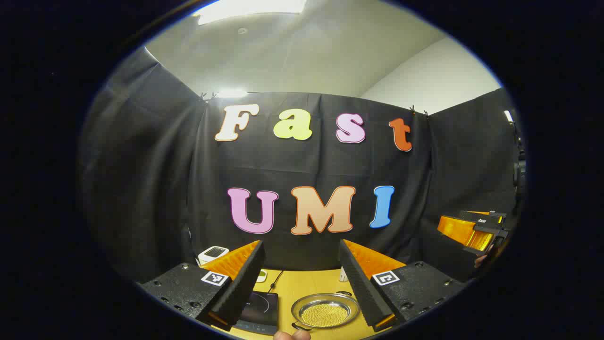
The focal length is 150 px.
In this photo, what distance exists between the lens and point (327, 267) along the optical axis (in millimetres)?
770

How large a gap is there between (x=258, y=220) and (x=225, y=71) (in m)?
2.415

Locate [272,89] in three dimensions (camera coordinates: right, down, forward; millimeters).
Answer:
(-478, -1527, 2095)

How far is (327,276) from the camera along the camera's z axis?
2.308ft

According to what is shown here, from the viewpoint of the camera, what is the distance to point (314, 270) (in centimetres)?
77.3

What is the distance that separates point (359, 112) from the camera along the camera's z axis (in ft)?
2.831

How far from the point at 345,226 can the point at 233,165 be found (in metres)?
0.767

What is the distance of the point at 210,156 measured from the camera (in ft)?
2.797

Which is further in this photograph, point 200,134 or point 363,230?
point 200,134

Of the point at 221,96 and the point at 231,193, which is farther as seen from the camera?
the point at 221,96

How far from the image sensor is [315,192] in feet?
2.591

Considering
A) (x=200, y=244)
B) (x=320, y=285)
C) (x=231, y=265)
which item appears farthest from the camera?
(x=200, y=244)

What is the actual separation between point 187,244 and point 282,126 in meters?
1.157

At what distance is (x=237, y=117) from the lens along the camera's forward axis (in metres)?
0.909

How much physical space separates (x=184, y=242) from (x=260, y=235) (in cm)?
60.8

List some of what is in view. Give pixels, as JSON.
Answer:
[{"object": "induction cooktop", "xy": [260, 307]}, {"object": "table", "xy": [302, 288]}, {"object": "pot", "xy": [325, 310]}]

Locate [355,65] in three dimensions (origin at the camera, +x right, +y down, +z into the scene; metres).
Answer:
(0.683, -1.565, 1.382)

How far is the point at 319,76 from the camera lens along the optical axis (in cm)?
179.6
